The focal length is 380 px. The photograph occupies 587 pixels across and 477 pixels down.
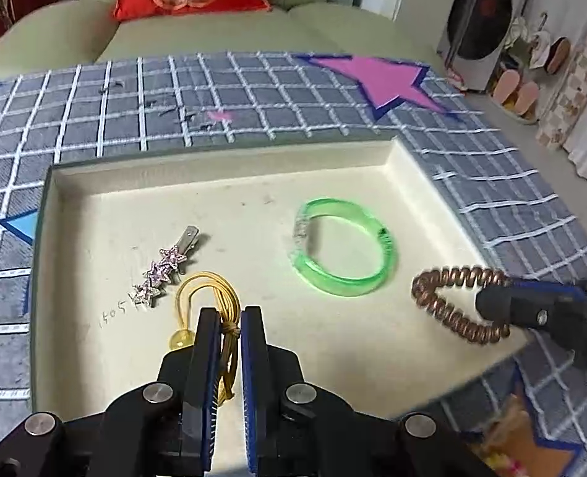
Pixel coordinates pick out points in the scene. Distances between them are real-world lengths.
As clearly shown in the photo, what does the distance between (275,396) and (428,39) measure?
147.4cm

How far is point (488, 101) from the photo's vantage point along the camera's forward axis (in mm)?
1957

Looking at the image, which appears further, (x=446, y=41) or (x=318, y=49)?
(x=446, y=41)

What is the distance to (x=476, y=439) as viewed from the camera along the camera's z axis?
0.20m

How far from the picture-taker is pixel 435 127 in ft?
1.41

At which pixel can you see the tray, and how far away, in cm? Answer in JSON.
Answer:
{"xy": [222, 159], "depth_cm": 27.9}

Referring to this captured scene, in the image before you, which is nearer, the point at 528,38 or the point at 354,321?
the point at 354,321

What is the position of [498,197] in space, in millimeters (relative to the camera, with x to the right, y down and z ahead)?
(220, -41, 364)

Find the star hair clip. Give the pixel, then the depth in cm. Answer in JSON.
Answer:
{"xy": [163, 271], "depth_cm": 21.9}

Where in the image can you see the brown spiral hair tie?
[460, 302]

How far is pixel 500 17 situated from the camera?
1551 mm

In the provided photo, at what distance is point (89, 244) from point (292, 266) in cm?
13.7

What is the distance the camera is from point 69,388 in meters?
0.17

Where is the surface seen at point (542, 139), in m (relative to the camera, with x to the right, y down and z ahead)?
(1.466, -0.535, 1.819)

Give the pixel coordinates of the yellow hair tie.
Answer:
[206,292]

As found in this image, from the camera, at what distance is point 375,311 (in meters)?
0.24

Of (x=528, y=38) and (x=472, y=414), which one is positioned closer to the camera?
(x=472, y=414)

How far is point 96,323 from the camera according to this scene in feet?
0.64

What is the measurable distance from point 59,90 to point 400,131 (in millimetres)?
385

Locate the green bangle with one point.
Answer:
(342, 252)

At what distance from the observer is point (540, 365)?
0.798 ft

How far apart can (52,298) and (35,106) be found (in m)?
0.26
